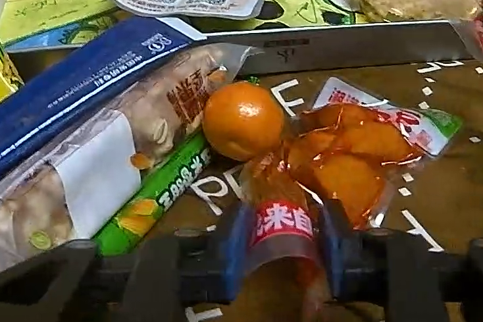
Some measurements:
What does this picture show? A dark gripper reaches toward packaged snacks and an orange citrus fruit lying on a brown surface with white lettering.
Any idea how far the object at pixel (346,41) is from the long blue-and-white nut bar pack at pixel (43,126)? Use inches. The distance separating the object at pixel (346,41) and the long blue-and-white nut bar pack at pixel (43,126) is roughly 6.0 inches.
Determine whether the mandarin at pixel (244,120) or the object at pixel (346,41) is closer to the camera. When the mandarin at pixel (244,120) and the object at pixel (346,41) are compared by distance to the camera, the closer is the mandarin.
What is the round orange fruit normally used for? It is normally peeled and eaten.
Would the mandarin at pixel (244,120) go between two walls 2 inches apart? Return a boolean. True
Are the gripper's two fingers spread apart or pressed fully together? The gripper's fingers are spread apart.
